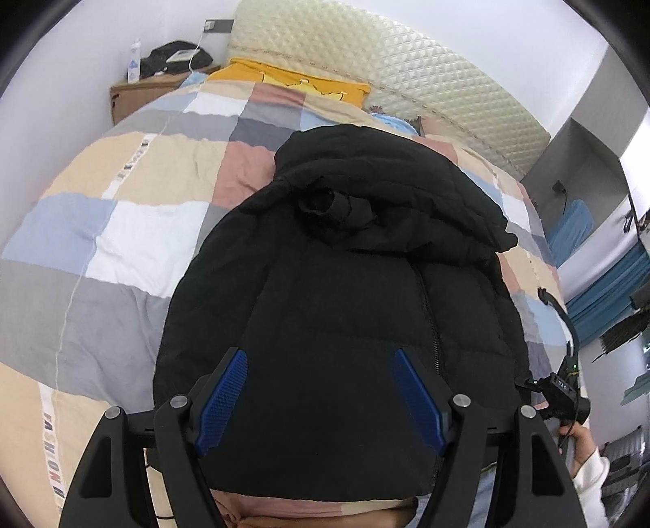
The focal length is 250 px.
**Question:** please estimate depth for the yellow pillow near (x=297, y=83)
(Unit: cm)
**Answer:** Roughly 69.7 cm.

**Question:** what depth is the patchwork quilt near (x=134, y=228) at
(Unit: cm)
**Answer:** Roughly 29.1 cm.

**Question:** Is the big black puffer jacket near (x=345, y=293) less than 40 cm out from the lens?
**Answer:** Yep.

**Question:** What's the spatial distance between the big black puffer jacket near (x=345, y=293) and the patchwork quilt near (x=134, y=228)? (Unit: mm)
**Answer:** Roughly 321 mm.

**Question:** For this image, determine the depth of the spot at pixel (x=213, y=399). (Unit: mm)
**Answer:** Roughly 74 mm.

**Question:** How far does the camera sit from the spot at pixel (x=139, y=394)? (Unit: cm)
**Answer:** Roughly 19.5 cm.

